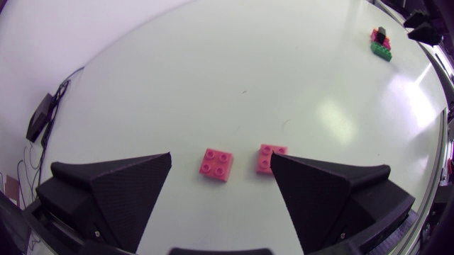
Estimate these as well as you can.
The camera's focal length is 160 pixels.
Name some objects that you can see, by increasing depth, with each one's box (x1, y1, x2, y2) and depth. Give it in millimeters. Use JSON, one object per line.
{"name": "pink toy brick", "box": [256, 144, 287, 174], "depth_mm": 169}
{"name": "pink toy brick", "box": [199, 148, 233, 182], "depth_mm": 178}

